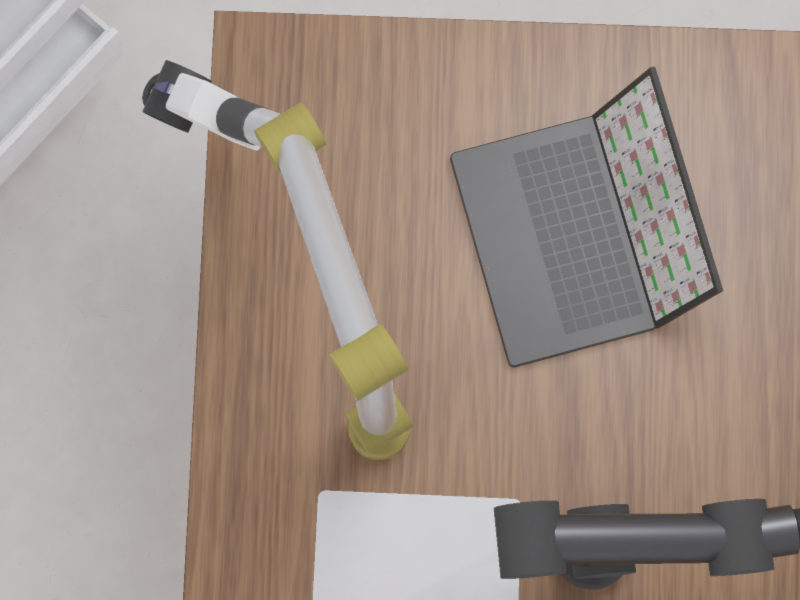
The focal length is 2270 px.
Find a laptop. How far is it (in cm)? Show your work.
Pixel: (587, 227)
Edge pixels: (554, 126), (619, 338)
Apparent size = √((619 − 554)² + (338 − 126)²) = 222 px
Real size ≈ 30.9 cm
Depth = focal length × real size / apparent size = 2270 × 30.9 / 222 = 316.0 cm
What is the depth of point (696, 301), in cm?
299.2
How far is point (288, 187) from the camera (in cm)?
278.4
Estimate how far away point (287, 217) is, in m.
3.148
